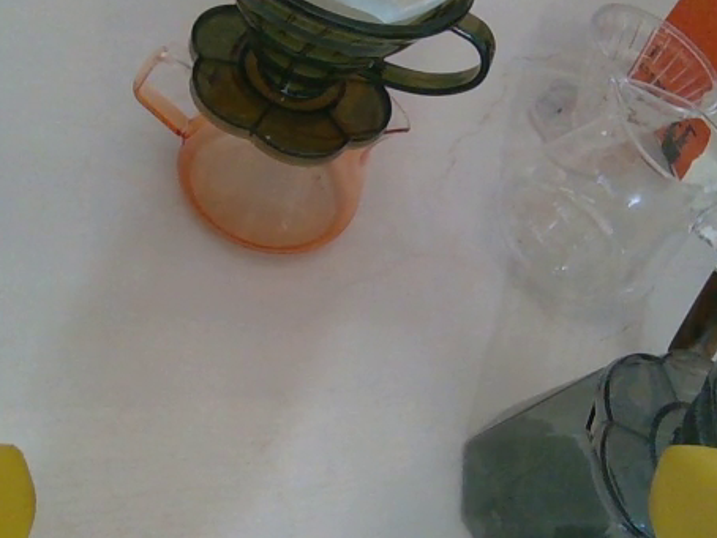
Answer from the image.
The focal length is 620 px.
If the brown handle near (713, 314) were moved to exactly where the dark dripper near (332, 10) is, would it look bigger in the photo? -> yes
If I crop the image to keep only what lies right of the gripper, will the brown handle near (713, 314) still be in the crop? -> yes
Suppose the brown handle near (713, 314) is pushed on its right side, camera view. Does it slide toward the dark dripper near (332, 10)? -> yes
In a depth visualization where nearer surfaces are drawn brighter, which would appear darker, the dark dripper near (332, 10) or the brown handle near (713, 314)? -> the brown handle
